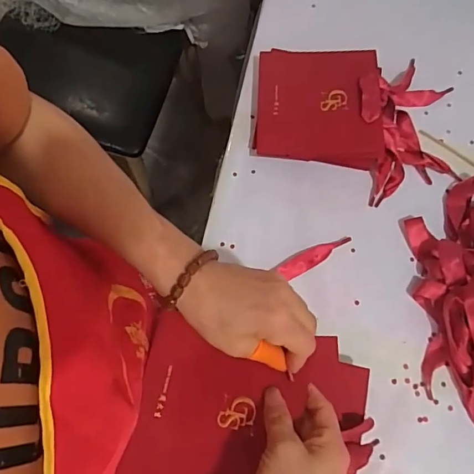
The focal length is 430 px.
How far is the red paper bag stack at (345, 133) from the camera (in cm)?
49.1
